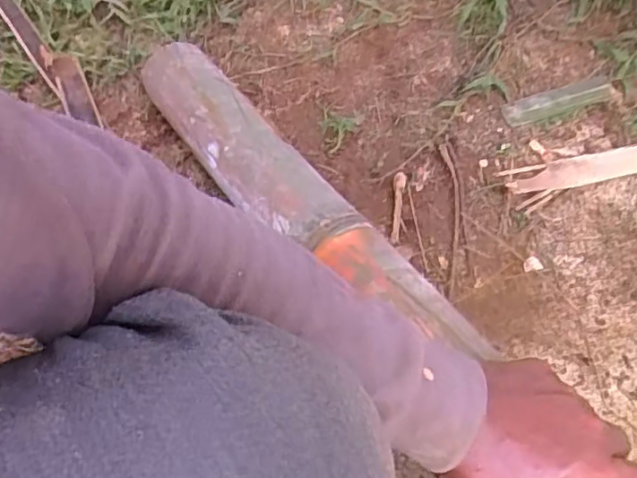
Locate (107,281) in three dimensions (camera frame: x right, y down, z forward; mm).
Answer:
(-90, 18, 265)

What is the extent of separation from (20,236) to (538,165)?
633 millimetres

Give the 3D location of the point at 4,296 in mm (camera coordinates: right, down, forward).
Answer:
(-114, 21, 224)

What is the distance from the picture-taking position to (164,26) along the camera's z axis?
888 millimetres

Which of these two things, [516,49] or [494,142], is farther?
[516,49]

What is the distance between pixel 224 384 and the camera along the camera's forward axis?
0.187 meters

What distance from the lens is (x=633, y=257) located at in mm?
666

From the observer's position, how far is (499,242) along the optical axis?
0.676 meters

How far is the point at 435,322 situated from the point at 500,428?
103 millimetres

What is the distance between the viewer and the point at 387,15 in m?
0.874

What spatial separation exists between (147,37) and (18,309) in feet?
2.424

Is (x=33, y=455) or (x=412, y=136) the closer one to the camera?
(x=33, y=455)

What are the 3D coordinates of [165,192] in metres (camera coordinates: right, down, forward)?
(-0.066, -0.020, 0.267)

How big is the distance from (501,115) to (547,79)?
9.6 centimetres

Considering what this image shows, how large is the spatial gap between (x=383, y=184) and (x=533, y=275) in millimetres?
192

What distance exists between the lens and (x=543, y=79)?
0.802 meters

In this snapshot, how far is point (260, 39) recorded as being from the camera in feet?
2.823

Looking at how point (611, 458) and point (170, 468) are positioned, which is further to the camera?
point (611, 458)

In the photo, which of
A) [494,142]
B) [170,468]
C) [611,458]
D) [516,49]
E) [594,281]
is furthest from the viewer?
[516,49]

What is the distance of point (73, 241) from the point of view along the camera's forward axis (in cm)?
23.5

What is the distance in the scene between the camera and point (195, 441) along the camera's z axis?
0.570 ft

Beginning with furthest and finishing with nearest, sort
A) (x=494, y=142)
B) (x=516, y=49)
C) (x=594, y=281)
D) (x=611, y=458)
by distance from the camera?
(x=516, y=49) > (x=494, y=142) > (x=594, y=281) > (x=611, y=458)

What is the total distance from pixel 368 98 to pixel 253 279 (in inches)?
21.61
